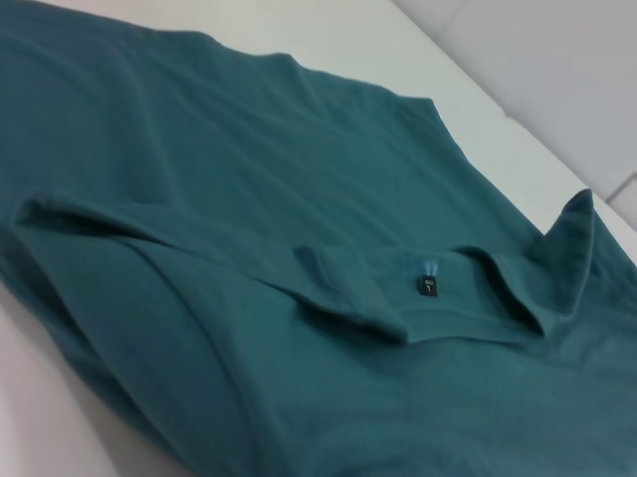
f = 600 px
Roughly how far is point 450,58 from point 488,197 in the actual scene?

approx 52.5 centimetres

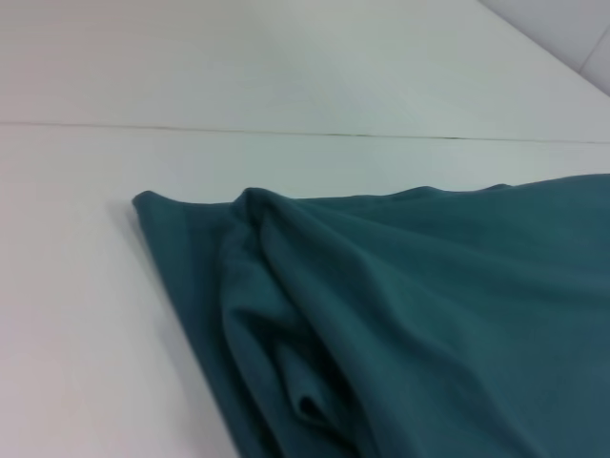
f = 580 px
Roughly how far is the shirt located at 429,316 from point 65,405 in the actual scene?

approx 17.6 centimetres

